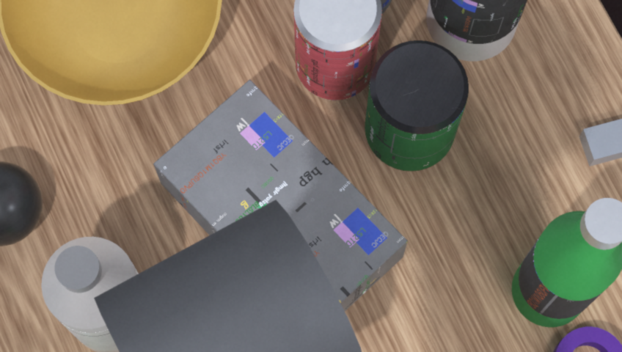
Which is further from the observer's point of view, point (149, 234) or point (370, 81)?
point (149, 234)

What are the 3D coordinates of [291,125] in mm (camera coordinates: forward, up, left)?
(1089, 39, 15)

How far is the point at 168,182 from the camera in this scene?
3.575 ft

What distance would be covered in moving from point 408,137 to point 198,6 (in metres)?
0.23

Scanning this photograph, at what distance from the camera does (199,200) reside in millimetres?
1073

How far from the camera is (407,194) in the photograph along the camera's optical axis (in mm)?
1137

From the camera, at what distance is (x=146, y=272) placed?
0.67 meters

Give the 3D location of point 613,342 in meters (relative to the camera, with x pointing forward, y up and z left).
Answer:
(1.085, -0.129, -0.234)

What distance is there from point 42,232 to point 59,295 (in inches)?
6.46

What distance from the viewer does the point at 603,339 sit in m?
1.09

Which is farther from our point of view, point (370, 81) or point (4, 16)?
point (4, 16)

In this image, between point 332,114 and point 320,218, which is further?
point 332,114

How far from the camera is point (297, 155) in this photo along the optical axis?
108.2 centimetres

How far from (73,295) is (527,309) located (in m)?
0.35

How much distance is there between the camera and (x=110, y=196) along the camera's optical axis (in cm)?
113.6

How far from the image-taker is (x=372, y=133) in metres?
1.10

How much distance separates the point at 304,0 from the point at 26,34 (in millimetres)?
246
